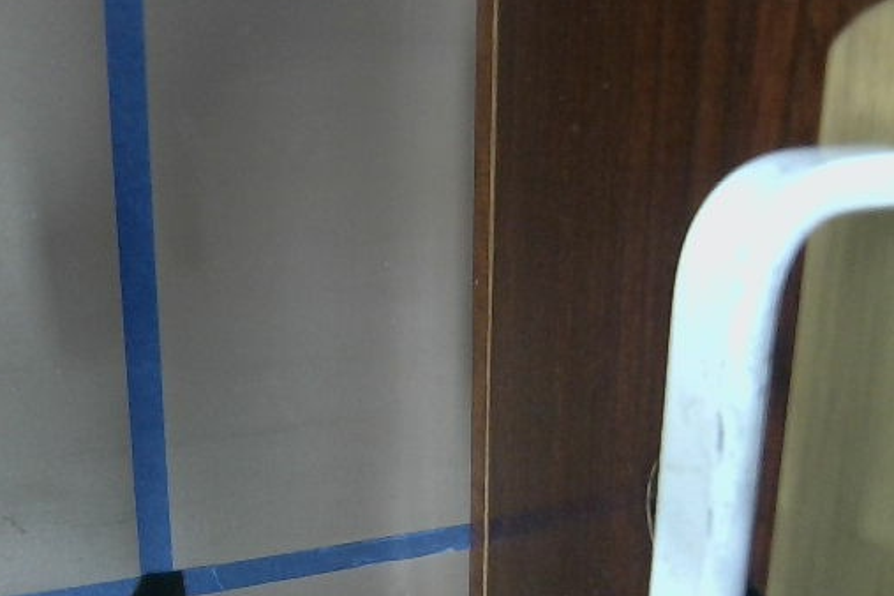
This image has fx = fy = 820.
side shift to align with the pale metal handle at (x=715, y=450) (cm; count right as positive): 4
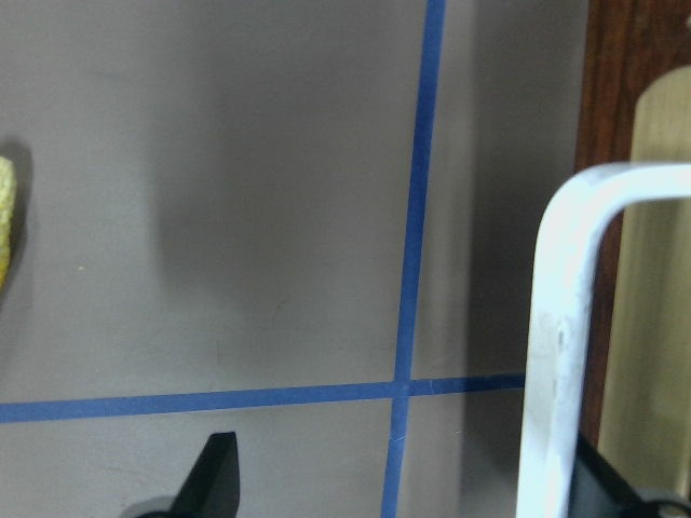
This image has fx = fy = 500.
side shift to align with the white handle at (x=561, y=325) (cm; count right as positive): 5
